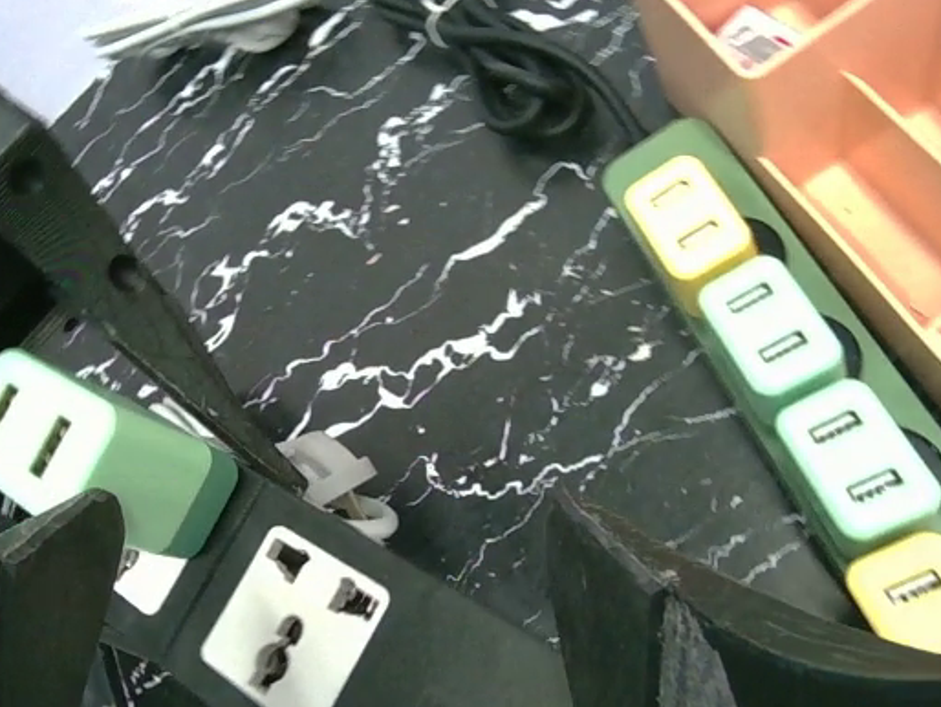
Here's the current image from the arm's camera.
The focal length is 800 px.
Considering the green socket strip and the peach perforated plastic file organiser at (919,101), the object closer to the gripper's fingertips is the green socket strip.
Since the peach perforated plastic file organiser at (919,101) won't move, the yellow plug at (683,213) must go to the right in the image to meet it.
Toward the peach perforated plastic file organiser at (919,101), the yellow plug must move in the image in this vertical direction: up.
